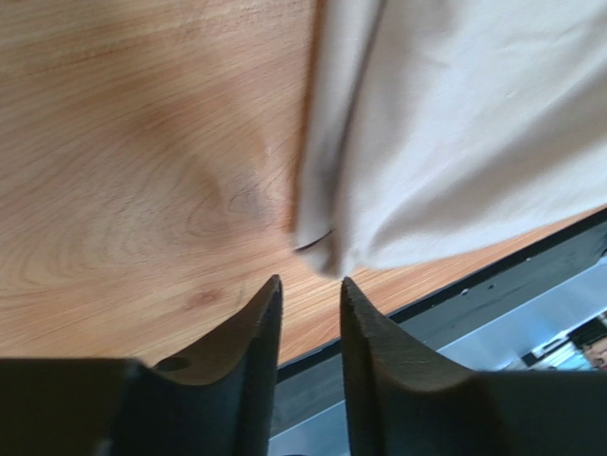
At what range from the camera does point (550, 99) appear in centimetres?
16.2

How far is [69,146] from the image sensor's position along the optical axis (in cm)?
10.7

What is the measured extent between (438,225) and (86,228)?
14.1cm

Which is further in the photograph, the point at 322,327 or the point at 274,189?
the point at 322,327

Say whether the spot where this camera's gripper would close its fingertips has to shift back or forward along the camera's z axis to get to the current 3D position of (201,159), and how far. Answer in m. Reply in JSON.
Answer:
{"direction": "back", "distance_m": 0.021}

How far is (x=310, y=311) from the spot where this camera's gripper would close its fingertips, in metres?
0.10

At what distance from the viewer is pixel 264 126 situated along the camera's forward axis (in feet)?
0.43

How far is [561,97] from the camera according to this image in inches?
6.44

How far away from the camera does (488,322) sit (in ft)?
1.46

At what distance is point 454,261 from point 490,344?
1.086 ft

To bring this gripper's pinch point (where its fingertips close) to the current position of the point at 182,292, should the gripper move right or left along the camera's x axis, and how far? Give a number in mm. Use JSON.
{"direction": "left", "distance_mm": 54}

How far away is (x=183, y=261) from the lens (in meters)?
0.16

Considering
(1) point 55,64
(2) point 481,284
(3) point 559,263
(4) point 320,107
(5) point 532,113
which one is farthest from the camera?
(3) point 559,263

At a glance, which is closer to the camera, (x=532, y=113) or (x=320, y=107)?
(x=320, y=107)

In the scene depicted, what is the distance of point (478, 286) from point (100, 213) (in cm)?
31.2

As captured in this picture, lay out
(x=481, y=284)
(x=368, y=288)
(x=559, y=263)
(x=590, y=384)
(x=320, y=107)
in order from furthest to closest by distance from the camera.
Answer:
(x=559, y=263)
(x=481, y=284)
(x=368, y=288)
(x=320, y=107)
(x=590, y=384)

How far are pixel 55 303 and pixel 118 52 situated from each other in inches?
3.74

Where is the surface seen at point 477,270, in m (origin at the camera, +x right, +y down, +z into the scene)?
(0.143, 0.035, 0.332)

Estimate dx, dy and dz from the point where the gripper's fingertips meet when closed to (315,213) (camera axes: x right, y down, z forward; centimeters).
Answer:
(0.3, -2.6, 2.4)

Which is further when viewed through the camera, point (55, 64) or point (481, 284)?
point (481, 284)

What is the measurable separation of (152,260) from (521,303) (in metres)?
0.43

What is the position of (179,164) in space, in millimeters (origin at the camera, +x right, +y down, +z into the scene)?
(-38, -19, 126)

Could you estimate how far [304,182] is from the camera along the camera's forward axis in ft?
0.51

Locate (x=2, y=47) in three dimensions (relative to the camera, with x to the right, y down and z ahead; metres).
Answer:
(-0.062, -0.037, 0.086)

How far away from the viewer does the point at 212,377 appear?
6.1 cm

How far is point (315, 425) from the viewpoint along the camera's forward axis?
436 mm

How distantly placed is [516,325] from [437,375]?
54.9 centimetres
